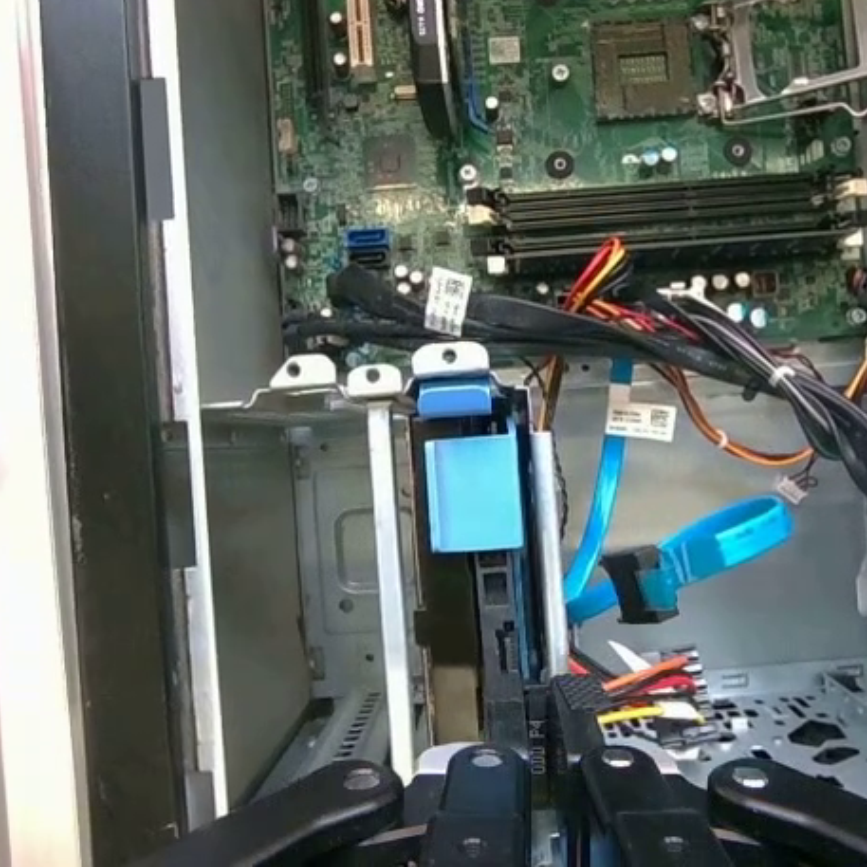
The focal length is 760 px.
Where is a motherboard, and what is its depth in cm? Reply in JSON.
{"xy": [484, 116], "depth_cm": 31.6}
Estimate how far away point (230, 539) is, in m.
0.243
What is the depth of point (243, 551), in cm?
25.4
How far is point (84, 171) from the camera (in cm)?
15.9
